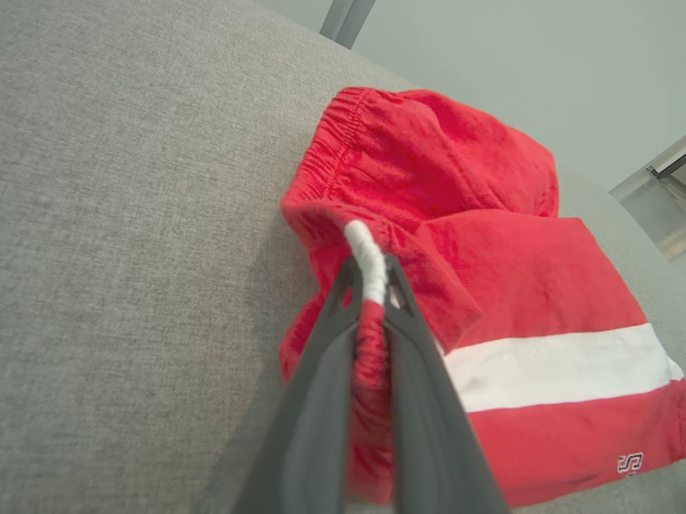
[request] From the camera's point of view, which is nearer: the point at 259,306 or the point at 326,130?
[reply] The point at 259,306
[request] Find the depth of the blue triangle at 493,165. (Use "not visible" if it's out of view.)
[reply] not visible
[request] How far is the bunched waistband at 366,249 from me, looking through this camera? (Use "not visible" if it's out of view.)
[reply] 9.1 centimetres
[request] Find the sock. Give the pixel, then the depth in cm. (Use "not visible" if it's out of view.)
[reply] not visible
